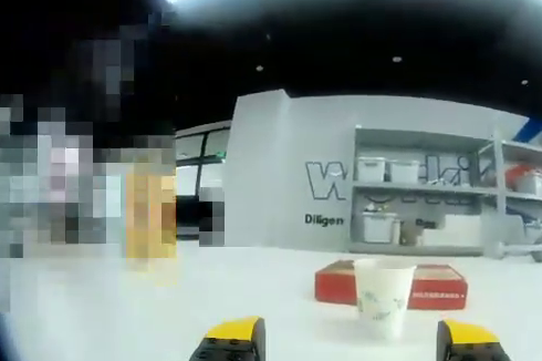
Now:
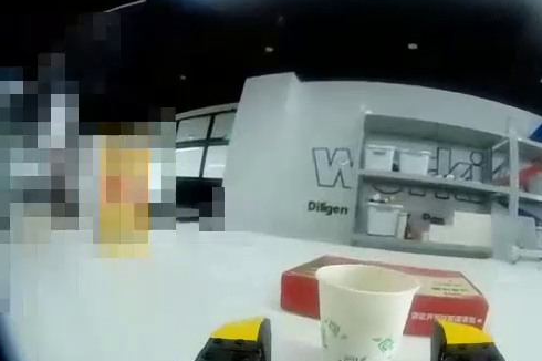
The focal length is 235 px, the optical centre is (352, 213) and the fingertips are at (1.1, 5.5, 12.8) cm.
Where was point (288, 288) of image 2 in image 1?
[321, 283]
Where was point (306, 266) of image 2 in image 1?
[330, 267]
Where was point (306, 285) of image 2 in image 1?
[337, 280]
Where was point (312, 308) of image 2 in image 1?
[343, 295]
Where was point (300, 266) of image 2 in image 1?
[325, 267]
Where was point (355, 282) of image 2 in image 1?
[385, 266]
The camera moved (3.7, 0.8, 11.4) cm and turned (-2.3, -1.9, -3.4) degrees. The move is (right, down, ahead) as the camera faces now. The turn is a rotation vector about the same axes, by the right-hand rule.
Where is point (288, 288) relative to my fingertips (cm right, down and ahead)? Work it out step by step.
Same point in image 1: (321, 283)
Lens distortion: too large to triangulate
Depth by eye ≈ 25.2 cm
Right of the camera ≈ -7.3 cm
Down from the camera ≈ 8.5 cm
Offset = (right, down, depth) - fingertips = (-7.3, 8.5, 25.2) - (1.1, 5.5, 12.8) = (-8.4, 3.0, 12.4) cm
Between the fingers? no
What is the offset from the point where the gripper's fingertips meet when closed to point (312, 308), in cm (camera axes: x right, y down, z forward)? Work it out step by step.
Same point in image 1: (343, 295)
Lens distortion: too large to triangulate
Depth by eye ≈ 24.5 cm
Right of the camera ≈ -4.4 cm
Down from the camera ≈ 10.6 cm
Offset = (right, down, depth) - fingertips = (-4.4, 10.6, 24.5) - (1.1, 5.5, 12.8) = (-5.5, 5.1, 11.7) cm
Between the fingers? no
